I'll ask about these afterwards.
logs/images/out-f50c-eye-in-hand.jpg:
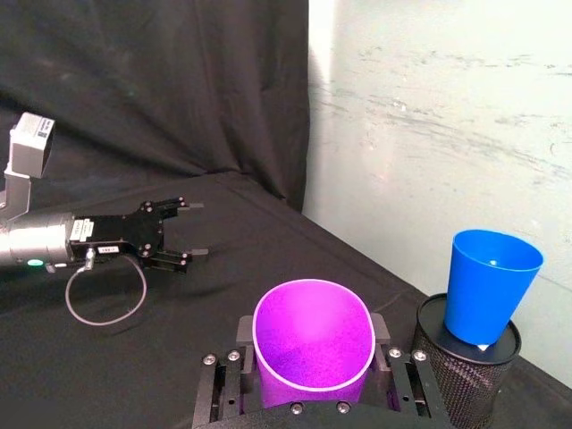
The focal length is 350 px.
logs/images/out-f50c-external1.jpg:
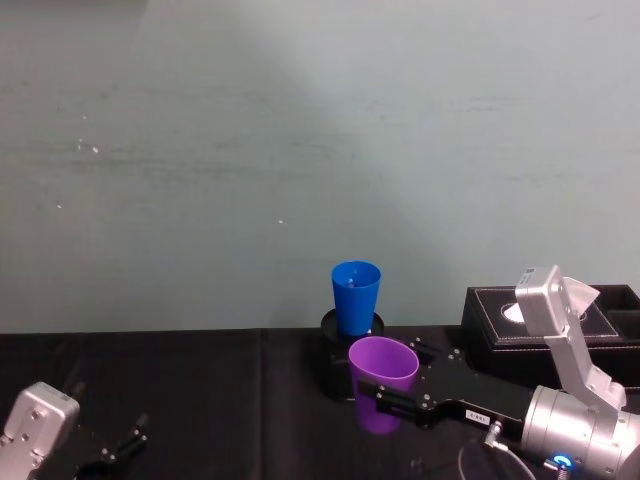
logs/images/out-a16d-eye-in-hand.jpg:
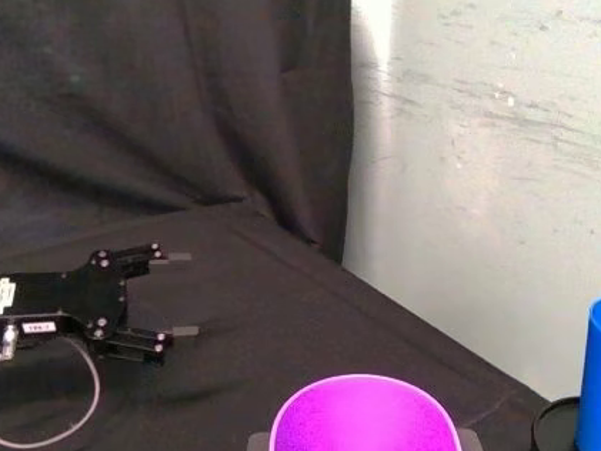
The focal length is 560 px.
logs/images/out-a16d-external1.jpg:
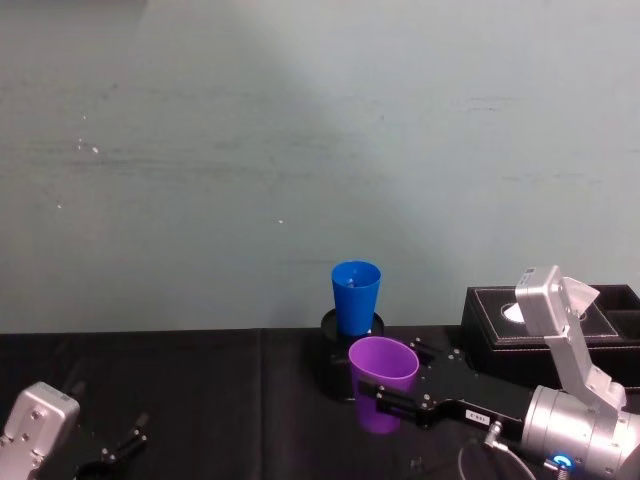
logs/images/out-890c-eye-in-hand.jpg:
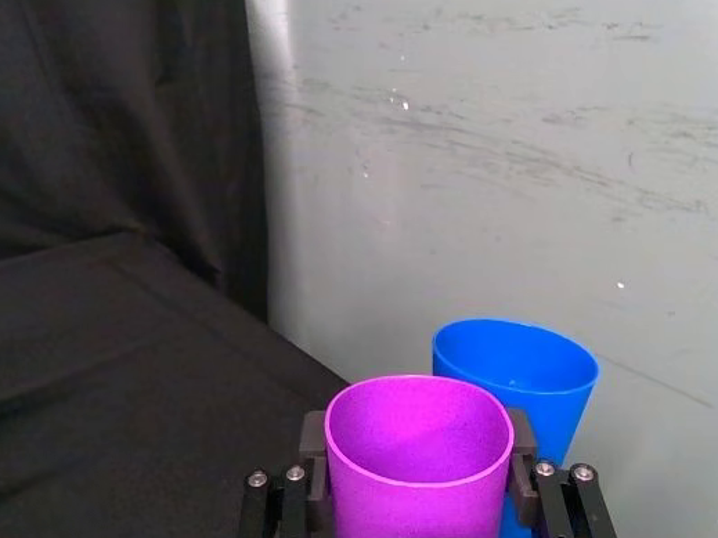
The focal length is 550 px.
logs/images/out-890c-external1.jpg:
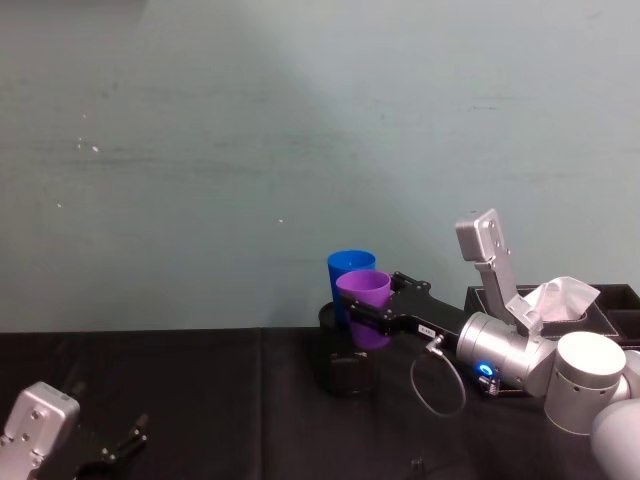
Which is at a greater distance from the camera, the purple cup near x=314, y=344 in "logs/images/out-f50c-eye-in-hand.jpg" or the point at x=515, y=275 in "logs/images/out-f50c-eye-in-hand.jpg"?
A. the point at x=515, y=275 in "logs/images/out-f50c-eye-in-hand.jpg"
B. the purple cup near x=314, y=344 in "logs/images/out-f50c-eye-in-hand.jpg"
A. the point at x=515, y=275 in "logs/images/out-f50c-eye-in-hand.jpg"
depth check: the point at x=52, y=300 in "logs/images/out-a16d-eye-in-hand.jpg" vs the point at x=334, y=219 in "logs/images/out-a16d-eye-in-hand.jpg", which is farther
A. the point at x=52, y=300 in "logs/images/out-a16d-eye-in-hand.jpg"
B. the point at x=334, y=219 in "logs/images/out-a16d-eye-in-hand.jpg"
B. the point at x=334, y=219 in "logs/images/out-a16d-eye-in-hand.jpg"
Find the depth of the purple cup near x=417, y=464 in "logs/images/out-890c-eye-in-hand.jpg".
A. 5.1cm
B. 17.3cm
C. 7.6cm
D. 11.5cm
B. 17.3cm
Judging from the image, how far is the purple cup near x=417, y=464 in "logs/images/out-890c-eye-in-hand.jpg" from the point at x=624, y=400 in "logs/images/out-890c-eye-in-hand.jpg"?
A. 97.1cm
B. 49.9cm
B. 49.9cm
